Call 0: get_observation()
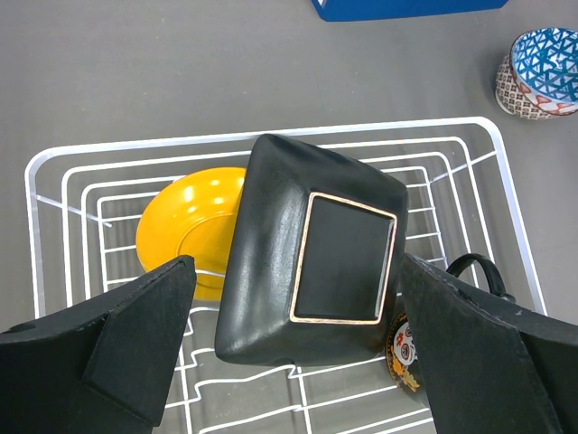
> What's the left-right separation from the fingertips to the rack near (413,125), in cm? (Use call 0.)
11 cm to the right
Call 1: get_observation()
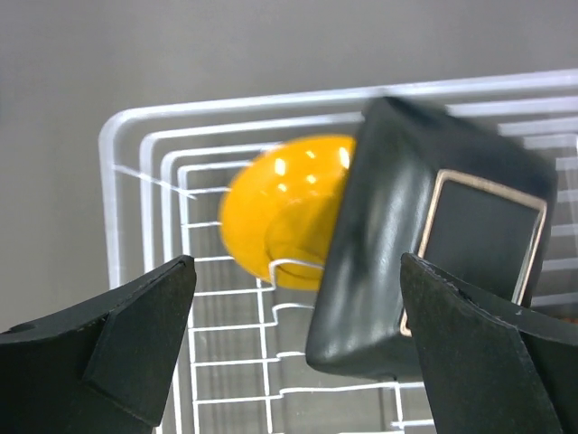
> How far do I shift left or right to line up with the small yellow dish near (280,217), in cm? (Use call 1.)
1 cm to the left
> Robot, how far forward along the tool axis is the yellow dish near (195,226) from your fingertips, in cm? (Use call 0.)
9 cm
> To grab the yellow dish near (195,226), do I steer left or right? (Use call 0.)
Left
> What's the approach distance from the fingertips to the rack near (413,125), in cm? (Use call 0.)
19 cm
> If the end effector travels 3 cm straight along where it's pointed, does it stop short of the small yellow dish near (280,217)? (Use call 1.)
Yep
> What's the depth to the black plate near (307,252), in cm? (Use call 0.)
28 cm
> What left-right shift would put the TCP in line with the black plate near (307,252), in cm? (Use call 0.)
1 cm to the right
